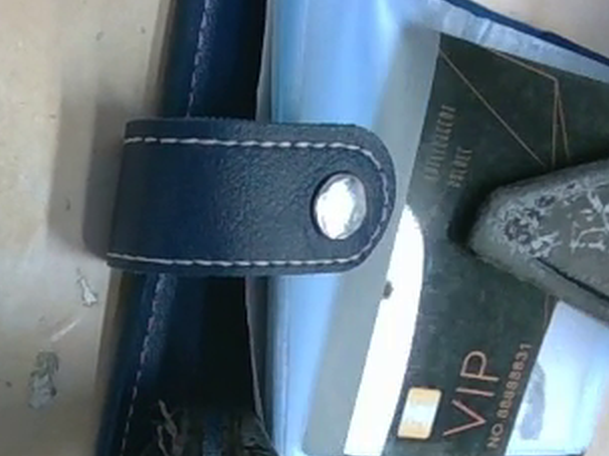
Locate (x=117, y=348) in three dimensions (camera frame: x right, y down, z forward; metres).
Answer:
(-0.031, 0.020, 0.138)

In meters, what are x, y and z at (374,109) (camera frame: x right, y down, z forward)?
(0.012, -0.021, 0.161)

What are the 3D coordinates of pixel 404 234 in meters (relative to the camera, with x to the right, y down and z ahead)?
(0.019, 0.002, 0.175)

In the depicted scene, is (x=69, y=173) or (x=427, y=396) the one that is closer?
(x=69, y=173)

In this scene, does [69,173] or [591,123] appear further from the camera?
[591,123]

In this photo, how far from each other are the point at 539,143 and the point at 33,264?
11.3cm

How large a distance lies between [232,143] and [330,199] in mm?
17

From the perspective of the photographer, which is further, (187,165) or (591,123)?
(591,123)

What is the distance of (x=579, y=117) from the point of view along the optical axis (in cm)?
19.7

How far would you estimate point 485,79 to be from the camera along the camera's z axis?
0.180 meters

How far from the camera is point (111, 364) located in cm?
13.8

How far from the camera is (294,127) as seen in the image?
0.124 meters

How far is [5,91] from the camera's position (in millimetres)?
117

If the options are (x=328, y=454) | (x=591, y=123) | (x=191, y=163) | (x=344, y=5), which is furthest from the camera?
(x=591, y=123)

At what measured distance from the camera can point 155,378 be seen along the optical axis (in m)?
0.141

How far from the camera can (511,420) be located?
0.692 ft

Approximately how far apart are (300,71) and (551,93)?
2.86 inches

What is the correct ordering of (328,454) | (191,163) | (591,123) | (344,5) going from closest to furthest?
(191,163) → (344,5) → (328,454) → (591,123)

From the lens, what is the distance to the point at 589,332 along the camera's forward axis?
23.0 centimetres

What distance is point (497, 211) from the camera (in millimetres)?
180

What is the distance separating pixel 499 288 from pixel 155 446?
0.313 ft

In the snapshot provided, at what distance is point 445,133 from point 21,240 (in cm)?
8.9

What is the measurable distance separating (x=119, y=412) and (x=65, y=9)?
0.063m
